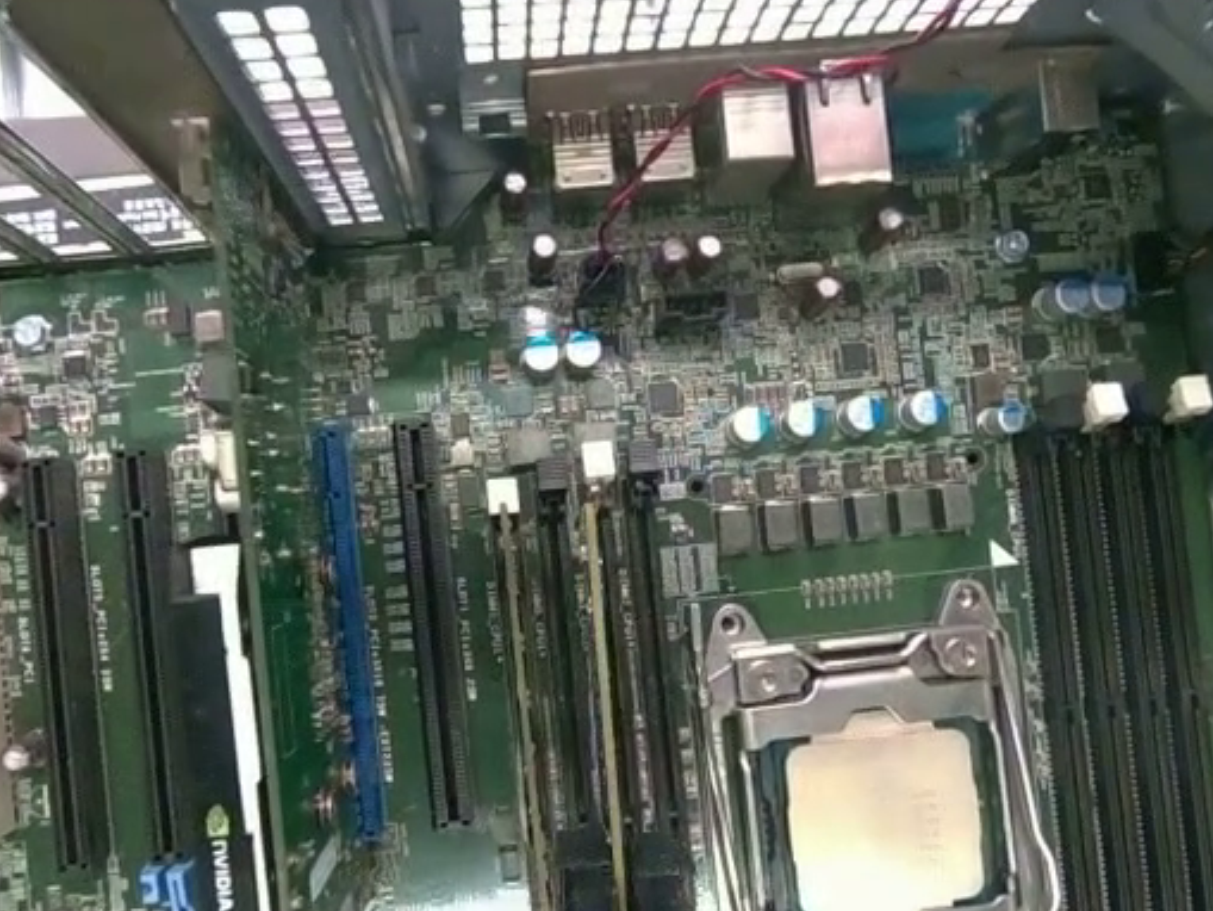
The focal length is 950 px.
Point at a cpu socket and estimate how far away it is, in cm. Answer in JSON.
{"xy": [875, 809], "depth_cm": 21.1}
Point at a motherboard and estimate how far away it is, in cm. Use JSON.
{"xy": [296, 606], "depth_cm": 16.3}
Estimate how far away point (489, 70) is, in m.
0.183
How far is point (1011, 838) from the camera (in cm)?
21.3
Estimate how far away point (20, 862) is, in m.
0.208
